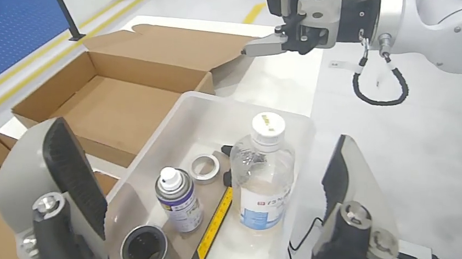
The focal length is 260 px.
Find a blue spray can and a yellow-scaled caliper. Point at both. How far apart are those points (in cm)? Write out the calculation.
Blue spray can: pixel (180, 199), depth ≈ 28.6 cm
Yellow-scaled caliper: pixel (215, 225), depth ≈ 34.4 cm
Gap in the image plane ≈ 6.6 cm
Depth gap = 34.4 - 28.6 = 5.8 cm
Straight-line distance = sqrt(gap in the image plane^2 + depth gap^2) = sqrt(6.6^2 + 5.8^2) = 8.8 cm
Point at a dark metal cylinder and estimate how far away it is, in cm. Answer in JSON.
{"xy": [146, 252], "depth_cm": 28.3}
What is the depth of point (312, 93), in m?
0.515
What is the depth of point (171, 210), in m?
0.298
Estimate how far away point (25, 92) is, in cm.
204.1
